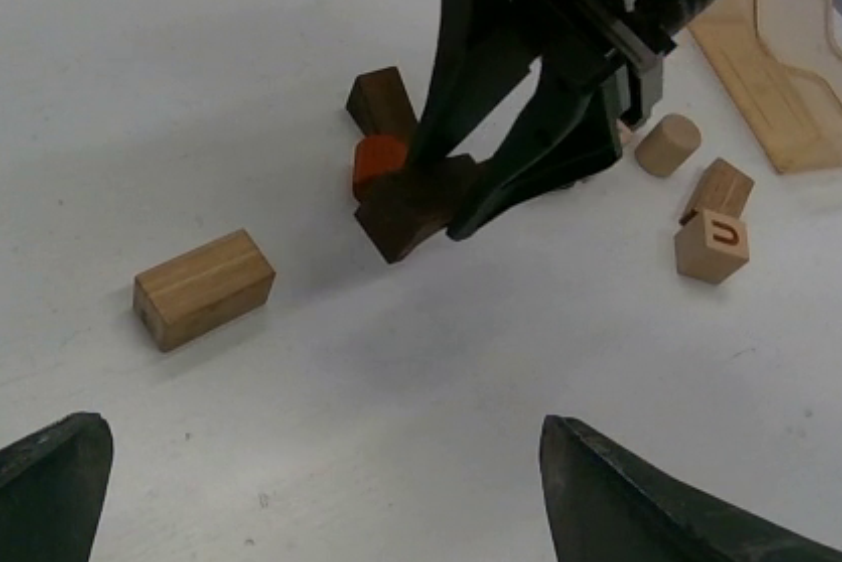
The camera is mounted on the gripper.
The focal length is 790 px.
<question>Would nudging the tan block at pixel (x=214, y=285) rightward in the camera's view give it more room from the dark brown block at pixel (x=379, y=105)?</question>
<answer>no</answer>
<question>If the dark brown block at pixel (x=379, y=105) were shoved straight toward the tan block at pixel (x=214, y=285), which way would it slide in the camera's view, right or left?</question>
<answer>left</answer>
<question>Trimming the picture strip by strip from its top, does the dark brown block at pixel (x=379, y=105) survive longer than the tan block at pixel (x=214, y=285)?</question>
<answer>no</answer>
